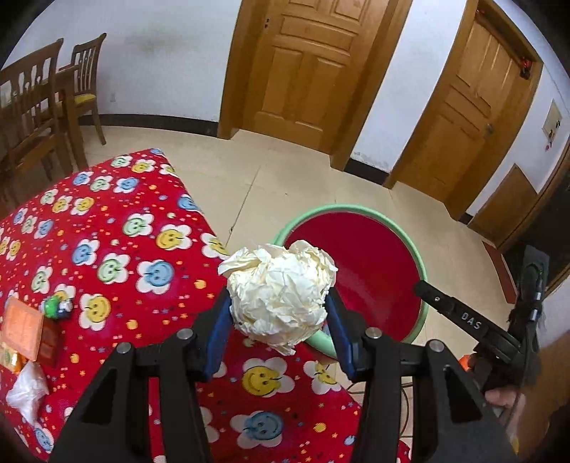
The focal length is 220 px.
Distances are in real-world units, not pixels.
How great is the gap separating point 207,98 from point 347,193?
1186 millimetres

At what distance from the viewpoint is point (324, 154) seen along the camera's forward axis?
1659 mm

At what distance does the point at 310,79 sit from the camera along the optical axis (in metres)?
1.274

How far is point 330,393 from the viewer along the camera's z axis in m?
0.141

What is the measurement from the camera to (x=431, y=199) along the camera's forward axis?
67.80 inches

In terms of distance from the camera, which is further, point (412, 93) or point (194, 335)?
point (412, 93)

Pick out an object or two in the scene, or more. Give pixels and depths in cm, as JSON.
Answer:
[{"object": "crumpled paper ball", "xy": [280, 294], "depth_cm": 8.7}, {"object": "counter", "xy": [118, 249], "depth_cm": 17.9}]

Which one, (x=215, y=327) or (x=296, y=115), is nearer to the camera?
(x=215, y=327)

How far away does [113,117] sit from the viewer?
4.354 feet

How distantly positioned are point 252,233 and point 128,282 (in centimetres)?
81.9

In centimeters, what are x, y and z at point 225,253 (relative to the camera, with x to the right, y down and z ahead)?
(-5.8, 1.8, 21.6)

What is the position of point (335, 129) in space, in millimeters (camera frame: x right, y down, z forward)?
(407, -819, 1531)

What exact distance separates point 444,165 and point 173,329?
7.035ft

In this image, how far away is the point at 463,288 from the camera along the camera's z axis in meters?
1.065

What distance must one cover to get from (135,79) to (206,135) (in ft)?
2.748

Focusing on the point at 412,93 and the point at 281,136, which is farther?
the point at 281,136

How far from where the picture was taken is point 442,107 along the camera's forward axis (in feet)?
3.732

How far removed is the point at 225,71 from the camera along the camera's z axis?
1.113 meters
